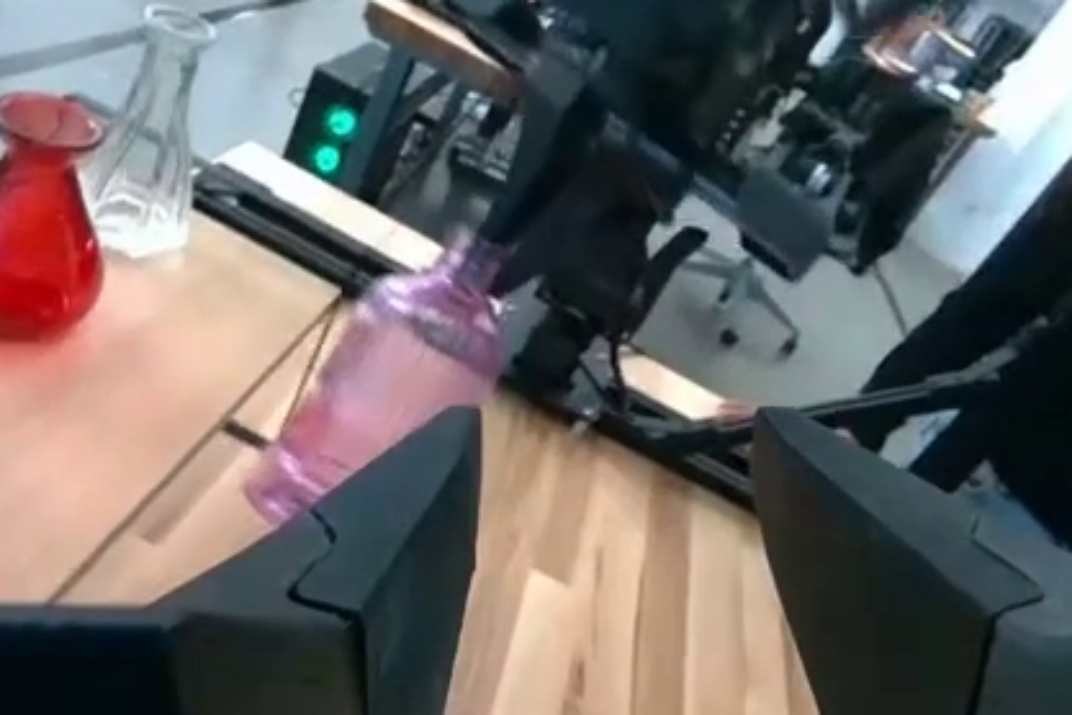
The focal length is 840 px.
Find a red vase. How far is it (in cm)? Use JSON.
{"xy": [14, 250], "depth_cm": 35.4}
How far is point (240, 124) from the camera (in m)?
2.74
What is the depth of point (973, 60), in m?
4.70
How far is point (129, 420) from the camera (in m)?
0.37
